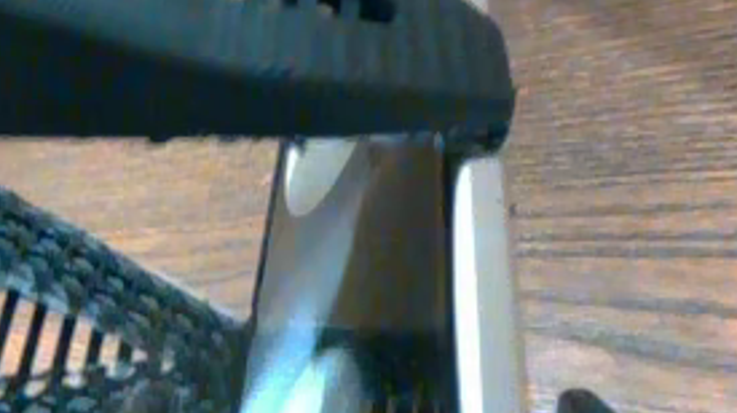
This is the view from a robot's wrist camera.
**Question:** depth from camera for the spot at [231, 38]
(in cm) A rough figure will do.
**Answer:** 7

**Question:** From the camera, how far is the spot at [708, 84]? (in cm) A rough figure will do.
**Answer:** 17

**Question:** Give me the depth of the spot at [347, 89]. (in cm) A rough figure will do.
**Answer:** 8

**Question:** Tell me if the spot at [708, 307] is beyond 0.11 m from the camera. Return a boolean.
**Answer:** true

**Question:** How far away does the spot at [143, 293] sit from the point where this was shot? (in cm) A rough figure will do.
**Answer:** 15

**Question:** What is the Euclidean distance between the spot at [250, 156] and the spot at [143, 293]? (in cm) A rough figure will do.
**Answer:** 12

